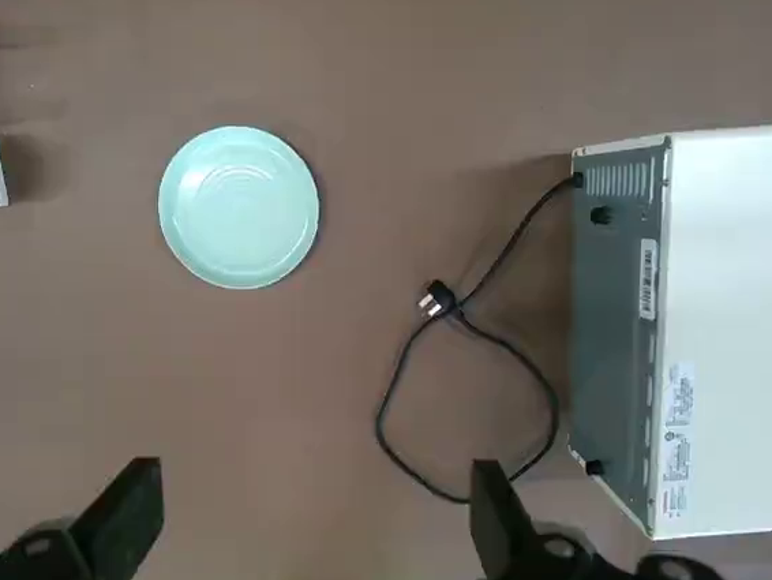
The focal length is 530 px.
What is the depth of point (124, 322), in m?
0.655
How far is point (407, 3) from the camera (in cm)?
58.2
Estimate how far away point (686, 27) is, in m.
0.584
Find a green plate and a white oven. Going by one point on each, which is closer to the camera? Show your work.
Green plate: pixel (239, 208), depth ≈ 62.0 cm
White oven: pixel (726, 329), depth ≈ 43.9 cm
Comparison: 43.9 < 62.0
Closer: white oven
